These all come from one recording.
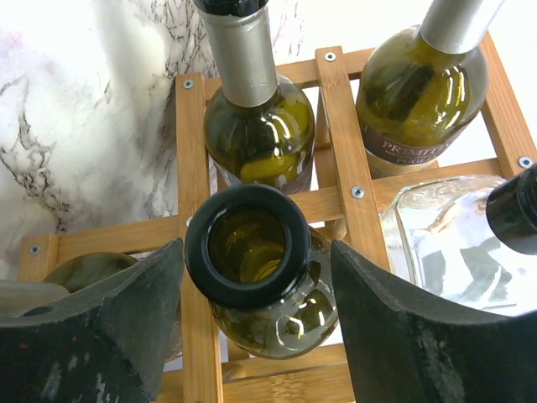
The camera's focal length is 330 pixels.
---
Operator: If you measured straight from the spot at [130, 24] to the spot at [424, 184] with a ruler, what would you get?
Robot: Around 18.8cm
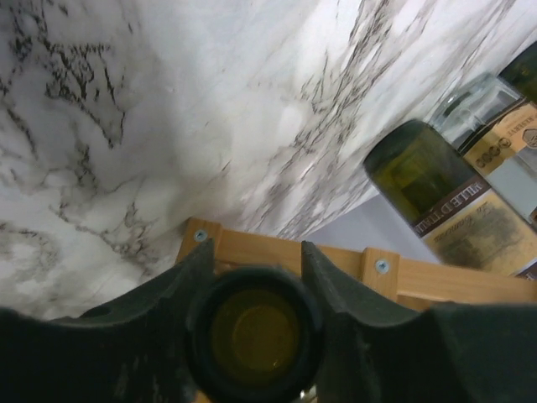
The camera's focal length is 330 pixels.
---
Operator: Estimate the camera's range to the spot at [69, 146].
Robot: Around 10.3cm
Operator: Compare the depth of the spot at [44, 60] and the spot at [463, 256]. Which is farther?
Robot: The spot at [463, 256]
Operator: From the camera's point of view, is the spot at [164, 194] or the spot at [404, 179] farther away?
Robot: The spot at [404, 179]
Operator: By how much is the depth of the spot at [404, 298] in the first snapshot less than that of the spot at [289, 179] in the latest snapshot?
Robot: 16.0cm
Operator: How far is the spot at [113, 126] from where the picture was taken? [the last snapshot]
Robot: Around 10.8cm
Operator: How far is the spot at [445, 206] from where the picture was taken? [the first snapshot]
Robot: Around 15.8cm
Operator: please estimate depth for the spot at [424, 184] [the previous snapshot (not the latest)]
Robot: Around 17.3cm
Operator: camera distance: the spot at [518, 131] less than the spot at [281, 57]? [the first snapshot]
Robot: Yes
